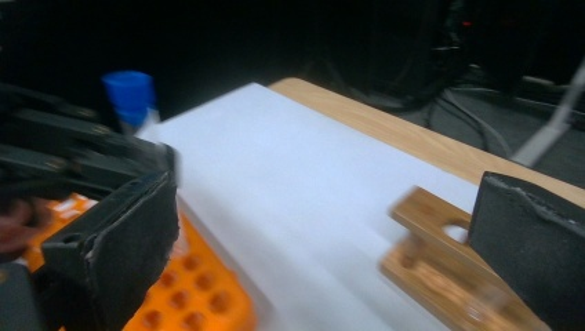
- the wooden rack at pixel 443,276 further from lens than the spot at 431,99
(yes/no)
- no
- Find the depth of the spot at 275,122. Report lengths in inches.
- 19.2 inches
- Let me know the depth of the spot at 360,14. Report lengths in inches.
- 54.9 inches
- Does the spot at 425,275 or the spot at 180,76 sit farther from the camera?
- the spot at 180,76
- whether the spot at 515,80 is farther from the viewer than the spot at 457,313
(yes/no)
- yes
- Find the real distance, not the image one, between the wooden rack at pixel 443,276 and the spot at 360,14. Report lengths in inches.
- 55.5 inches
